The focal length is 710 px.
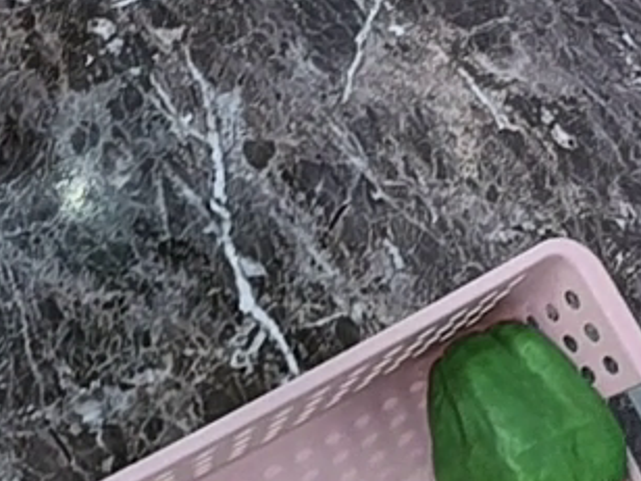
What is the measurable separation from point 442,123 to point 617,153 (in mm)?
110

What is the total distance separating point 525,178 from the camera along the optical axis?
371 mm

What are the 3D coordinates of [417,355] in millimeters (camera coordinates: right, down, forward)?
(44, 50, 316)

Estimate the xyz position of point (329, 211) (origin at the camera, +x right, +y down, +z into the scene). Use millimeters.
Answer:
(4, -14, 340)

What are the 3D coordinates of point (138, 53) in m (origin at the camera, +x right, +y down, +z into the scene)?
(-0.092, -0.099, 0.356)

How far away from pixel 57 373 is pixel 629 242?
0.988 ft

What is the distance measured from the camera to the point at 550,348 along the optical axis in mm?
275

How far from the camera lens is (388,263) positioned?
1.102ft

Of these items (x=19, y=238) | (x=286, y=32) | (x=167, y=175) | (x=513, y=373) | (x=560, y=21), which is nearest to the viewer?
(x=513, y=373)

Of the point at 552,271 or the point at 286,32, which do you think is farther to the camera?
the point at 286,32

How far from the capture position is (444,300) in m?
0.241

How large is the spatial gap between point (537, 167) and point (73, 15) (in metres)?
0.261

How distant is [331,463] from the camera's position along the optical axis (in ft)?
0.957

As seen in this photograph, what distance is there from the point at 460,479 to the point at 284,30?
246 millimetres

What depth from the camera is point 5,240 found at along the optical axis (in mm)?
304

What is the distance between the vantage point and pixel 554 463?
0.241 metres

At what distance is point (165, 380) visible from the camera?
11.59 inches

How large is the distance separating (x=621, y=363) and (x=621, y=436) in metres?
0.029

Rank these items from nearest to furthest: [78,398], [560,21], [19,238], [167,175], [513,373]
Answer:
[513,373] → [78,398] → [19,238] → [167,175] → [560,21]

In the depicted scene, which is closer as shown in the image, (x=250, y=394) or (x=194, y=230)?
(x=250, y=394)

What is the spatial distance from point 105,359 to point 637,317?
0.884 feet

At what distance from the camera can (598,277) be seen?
25.9 centimetres
